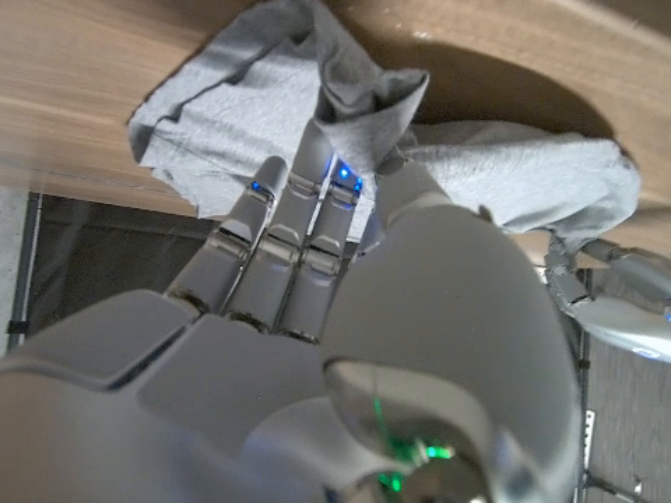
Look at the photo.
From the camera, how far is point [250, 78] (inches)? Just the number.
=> 6.7
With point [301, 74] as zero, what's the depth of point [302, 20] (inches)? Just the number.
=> -0.9
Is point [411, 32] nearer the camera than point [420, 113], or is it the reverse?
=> point [411, 32]
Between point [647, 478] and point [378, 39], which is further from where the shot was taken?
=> point [647, 478]
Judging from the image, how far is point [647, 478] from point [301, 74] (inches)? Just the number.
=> 86.2
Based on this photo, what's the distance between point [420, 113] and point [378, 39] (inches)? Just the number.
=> 2.6
